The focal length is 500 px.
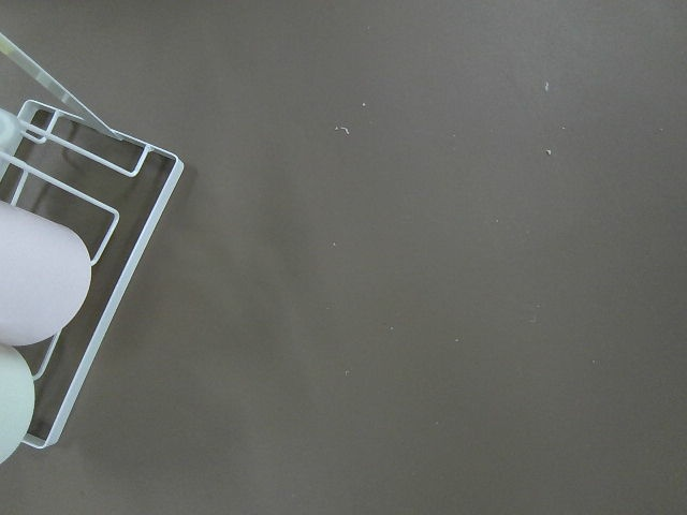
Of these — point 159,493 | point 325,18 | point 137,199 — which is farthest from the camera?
point 325,18

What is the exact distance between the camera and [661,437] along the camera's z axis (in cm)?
35.6

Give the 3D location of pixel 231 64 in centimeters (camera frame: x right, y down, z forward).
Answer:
(-9.1, -15.9, 40.4)

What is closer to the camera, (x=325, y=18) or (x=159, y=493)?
(x=159, y=493)

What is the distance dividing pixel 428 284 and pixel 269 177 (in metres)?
0.148

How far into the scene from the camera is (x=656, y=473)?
352 millimetres

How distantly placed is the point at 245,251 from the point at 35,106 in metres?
0.205

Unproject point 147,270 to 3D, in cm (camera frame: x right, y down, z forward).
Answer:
(-14.9, 0.8, 37.8)

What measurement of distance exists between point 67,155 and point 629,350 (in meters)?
0.453

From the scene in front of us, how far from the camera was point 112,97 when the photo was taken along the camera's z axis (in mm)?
401

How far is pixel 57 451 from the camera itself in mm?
357

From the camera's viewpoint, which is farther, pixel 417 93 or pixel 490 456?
pixel 417 93

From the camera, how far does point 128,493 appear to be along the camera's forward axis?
352 millimetres

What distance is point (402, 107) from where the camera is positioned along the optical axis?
39.8cm

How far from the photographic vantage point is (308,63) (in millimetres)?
404

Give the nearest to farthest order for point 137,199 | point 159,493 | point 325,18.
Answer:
point 159,493 < point 137,199 < point 325,18

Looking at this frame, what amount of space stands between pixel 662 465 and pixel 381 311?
227 mm

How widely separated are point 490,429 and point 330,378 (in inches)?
4.73

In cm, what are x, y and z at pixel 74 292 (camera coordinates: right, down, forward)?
(-15.3, 1.8, 28.4)

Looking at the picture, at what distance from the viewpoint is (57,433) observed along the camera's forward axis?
13.98 inches

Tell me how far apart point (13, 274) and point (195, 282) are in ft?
0.464

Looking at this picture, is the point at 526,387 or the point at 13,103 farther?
the point at 13,103

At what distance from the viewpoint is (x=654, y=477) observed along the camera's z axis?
35.1cm
